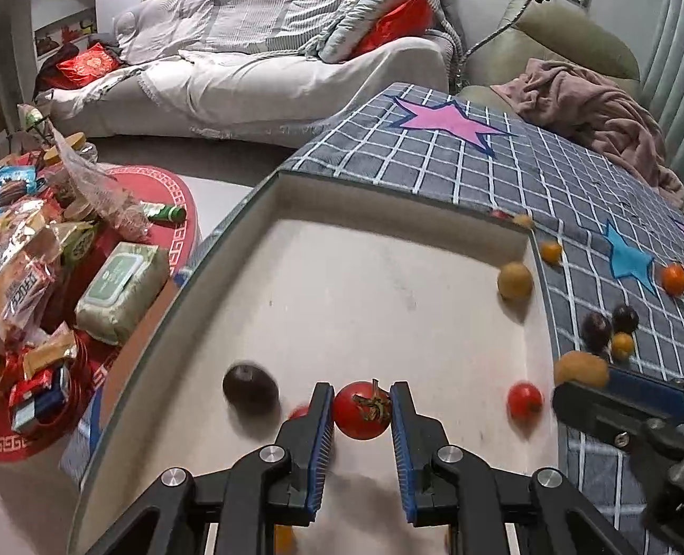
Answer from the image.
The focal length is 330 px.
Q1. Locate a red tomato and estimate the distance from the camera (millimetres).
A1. (x=362, y=411), 104 mm

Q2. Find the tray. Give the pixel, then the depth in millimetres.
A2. (x=275, y=196), 253 mm

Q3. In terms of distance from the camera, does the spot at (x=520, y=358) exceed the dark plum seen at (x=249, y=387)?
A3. Yes.

